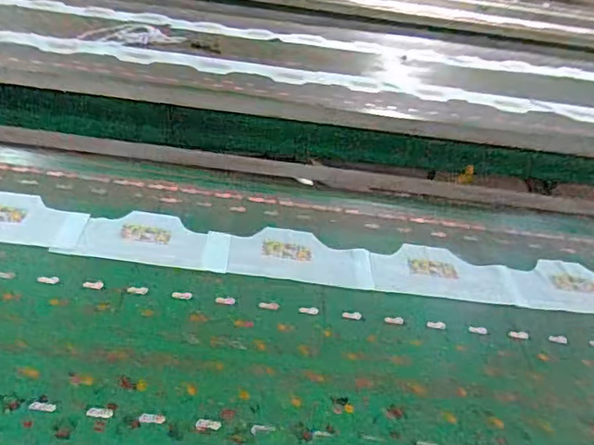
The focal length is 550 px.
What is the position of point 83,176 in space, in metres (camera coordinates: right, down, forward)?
(-0.476, -0.104, 1.202)

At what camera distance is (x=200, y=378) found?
0.807 metres

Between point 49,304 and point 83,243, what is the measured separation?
6.54 inches

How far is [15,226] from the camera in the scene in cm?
102.9

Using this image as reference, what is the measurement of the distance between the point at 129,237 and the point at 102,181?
21.8 cm

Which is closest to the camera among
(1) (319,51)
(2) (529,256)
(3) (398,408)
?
(3) (398,408)

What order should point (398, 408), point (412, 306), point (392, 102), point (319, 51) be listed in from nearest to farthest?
1. point (398, 408)
2. point (412, 306)
3. point (392, 102)
4. point (319, 51)

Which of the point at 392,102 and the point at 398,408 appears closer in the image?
the point at 398,408

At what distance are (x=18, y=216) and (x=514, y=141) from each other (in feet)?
5.180

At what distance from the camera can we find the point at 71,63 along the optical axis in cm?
188.8

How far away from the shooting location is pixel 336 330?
0.939 metres

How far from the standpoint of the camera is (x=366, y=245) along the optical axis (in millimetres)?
1152

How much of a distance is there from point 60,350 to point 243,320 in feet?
0.948

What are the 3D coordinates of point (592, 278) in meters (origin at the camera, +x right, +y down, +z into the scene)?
(0.615, 0.117, 1.176)

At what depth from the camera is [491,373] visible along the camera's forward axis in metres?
0.895

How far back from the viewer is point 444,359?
2.983 feet

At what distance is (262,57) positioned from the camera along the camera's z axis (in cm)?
211.4

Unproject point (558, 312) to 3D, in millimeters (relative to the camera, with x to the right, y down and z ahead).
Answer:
(489, 169, 1055)

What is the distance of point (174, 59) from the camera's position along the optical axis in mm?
1987

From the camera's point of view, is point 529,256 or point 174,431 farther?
point 529,256

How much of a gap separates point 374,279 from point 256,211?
0.980 feet

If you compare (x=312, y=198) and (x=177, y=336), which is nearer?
(x=177, y=336)

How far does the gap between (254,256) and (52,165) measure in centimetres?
54.2
